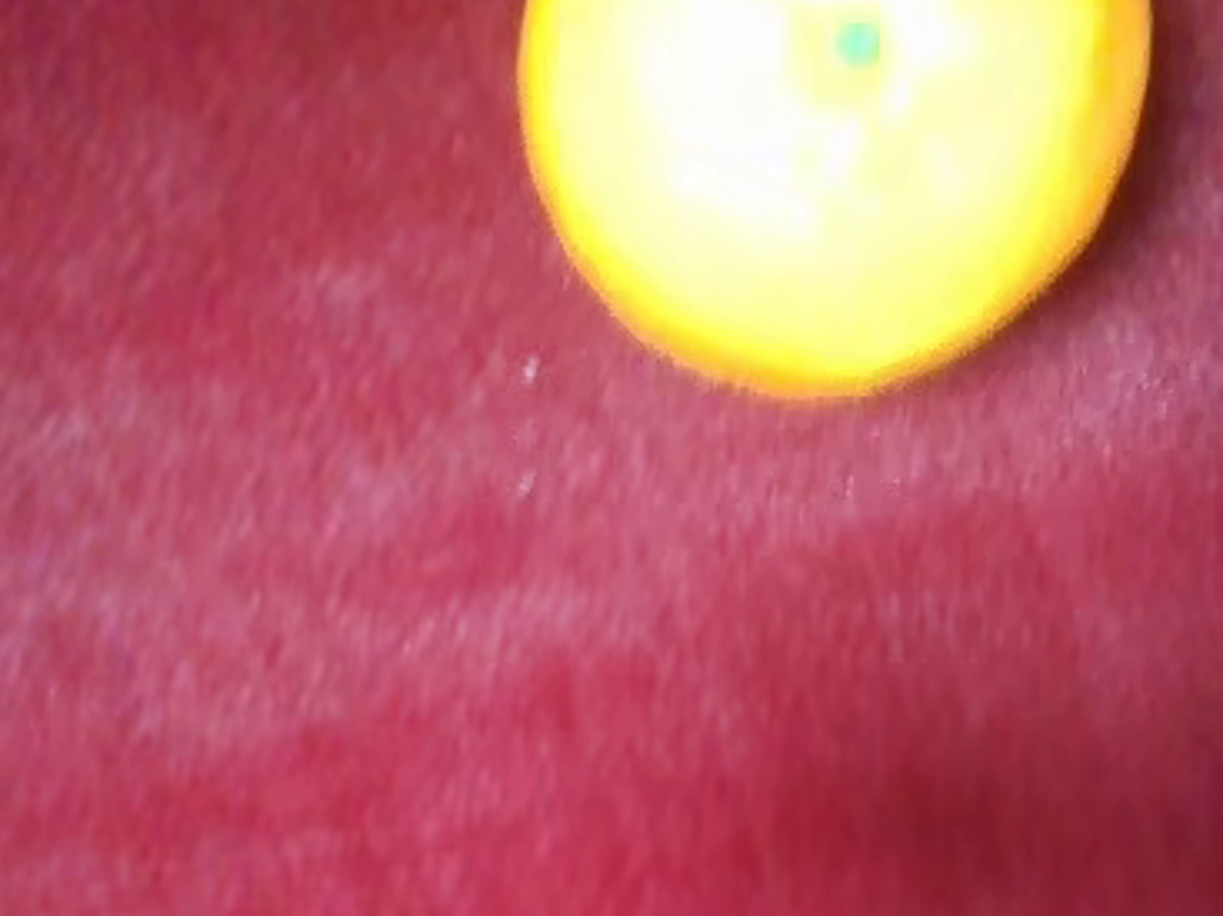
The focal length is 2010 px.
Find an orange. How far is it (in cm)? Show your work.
Pixel: (824, 141)
Edges: (528, 158), (1128, 158)
Apparent size = 1128 - 528 = 600 px
True size ≈ 6.8 cm
Depth = focal length · true size / apparent size = 2010 · 6.8 / 600 = 22.8 cm
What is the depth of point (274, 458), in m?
0.287
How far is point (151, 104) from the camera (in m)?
0.277
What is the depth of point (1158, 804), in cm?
30.4
